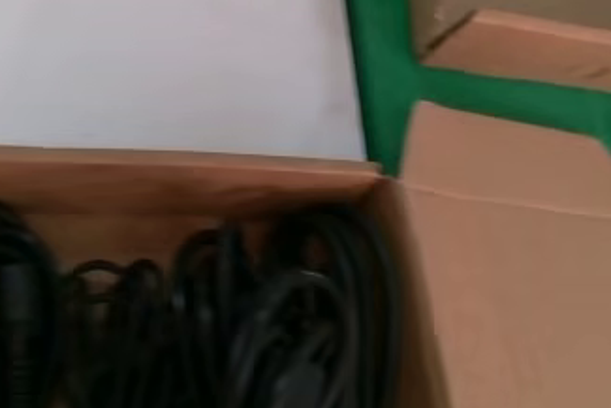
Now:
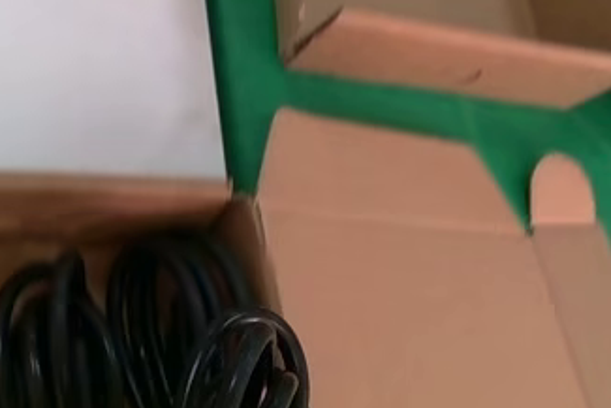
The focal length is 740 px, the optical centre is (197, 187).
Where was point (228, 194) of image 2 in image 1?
[374, 176]
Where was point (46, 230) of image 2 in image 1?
[213, 203]
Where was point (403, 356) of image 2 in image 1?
[530, 328]
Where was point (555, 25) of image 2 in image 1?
out of view
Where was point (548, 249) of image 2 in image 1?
out of view
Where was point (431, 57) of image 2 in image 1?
[561, 53]
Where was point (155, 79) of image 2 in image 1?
[300, 74]
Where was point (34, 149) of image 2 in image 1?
[198, 135]
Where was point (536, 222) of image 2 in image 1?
out of view
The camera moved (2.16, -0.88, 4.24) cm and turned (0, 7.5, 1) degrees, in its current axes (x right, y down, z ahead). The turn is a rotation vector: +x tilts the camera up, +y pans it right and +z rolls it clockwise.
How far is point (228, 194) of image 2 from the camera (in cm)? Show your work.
In image 1: (374, 176)
Lens distortion: small
Corrected for the turn = (374, 176) rotated by (0, -7.5, -1) degrees = (274, 174)
Shift in x = 274 - 228 = 46 px
Pixels from centre = 274 - 197 = 77 px
Depth = (focal length * move right - pixels from centre * move ahead) / shift = (740 * 2.16 - 77 * 4.24) / 46 = (1598.4 - 326.48) / 46 = 1271.92 / 46 = 27.7 cm
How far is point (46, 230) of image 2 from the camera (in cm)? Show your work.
In image 1: (213, 203)
Lens distortion: small
Corrected for the turn = (213, 203) rotated by (0, -7.5, -1) degrees = (116, 204)
Shift in x = 116 - 46 = 70 px
Pixels from centre = 116 - 197 = -81 px
Depth = (focal length * move right - pixels from centre * move ahead) / shift = (740 * 2.16 - (-81) * 4.24) / 70 = (1598.4 - (-343.44)) / 70 = 1941.84 / 70 = 27.7 cm
